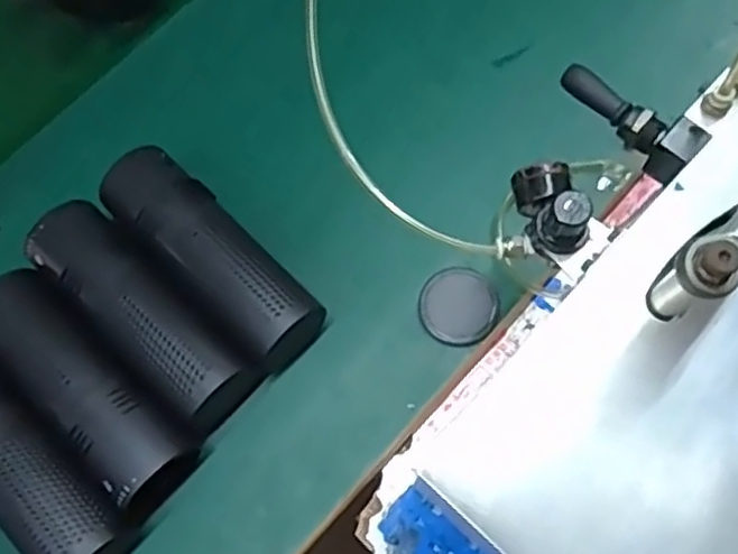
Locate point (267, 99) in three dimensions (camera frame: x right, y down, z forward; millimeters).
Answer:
(-78, -136, 550)

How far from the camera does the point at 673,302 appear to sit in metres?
0.317

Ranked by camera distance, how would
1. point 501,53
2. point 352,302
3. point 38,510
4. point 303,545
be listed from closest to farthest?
point 38,510
point 303,545
point 352,302
point 501,53

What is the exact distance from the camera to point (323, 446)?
0.453 m

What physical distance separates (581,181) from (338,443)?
0.791ft

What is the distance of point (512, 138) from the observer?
52.8 cm

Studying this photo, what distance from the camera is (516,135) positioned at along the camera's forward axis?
52.8 cm

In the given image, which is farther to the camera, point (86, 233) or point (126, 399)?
point (86, 233)

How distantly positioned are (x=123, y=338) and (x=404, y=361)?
0.174 metres

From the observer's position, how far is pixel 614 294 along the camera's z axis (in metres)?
0.333

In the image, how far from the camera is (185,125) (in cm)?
51.8

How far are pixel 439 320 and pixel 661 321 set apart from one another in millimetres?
173

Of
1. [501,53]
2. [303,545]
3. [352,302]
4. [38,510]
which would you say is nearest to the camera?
[38,510]

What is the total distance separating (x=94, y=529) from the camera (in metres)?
0.396

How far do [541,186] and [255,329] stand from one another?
182 mm

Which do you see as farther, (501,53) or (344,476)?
(501,53)

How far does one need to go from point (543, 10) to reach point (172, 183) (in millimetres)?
308

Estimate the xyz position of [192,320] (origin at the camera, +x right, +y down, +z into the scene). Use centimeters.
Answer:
(-10.6, 2.6, 43.4)

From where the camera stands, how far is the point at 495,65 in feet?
1.745

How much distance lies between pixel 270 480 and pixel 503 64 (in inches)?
13.26

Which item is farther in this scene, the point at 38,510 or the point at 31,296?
the point at 31,296

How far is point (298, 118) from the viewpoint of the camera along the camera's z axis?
1.804ft

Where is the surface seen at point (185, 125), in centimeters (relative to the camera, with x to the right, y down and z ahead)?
(-13.2, -10.9, 51.8)
